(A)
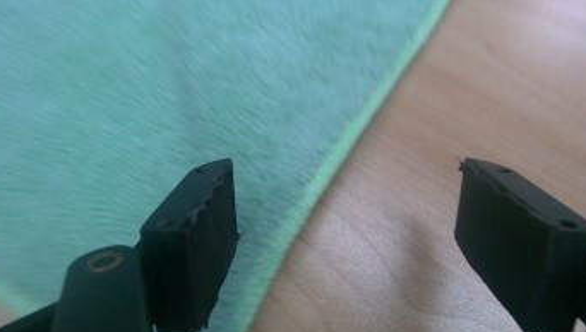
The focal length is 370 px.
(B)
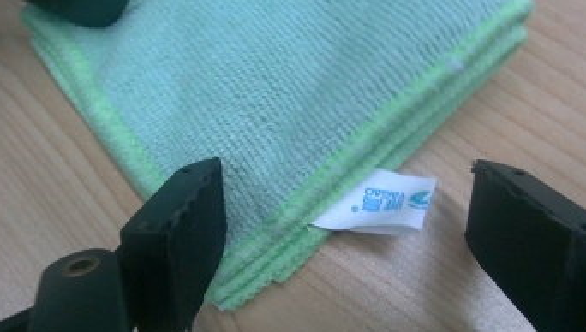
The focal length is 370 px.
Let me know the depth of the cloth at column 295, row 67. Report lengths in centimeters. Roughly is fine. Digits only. 10
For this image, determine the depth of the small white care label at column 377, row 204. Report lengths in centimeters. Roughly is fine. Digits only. 9
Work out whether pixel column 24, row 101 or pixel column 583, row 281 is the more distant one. pixel column 24, row 101
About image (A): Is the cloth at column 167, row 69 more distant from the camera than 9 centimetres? yes
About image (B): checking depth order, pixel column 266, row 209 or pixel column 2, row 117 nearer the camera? pixel column 266, row 209
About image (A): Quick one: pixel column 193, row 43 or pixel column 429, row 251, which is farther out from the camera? pixel column 193, row 43
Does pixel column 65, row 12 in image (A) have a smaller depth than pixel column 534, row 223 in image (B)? no
